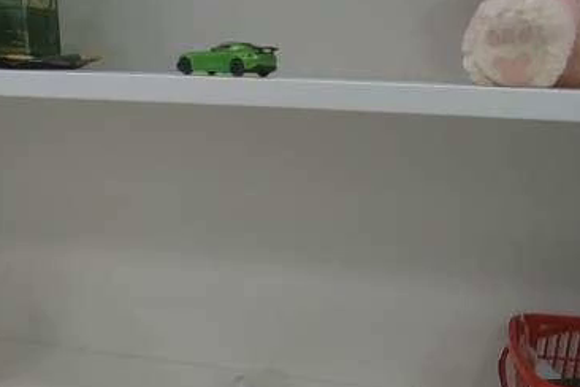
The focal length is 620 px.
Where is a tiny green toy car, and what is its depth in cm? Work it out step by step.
Location: (227, 59)
Opposite edges: (178, 57), (276, 60)
Apparent span = √((276 − 178)² + (60 − 57)²) = 98 px
Physical span ≈ 7.8 cm
Depth = focal length × physical span ÷ apparent span = 620 × 7.8 ÷ 98 = 49.3 cm
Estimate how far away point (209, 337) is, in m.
0.756
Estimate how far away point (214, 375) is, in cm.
75.0
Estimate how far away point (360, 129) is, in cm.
64.3
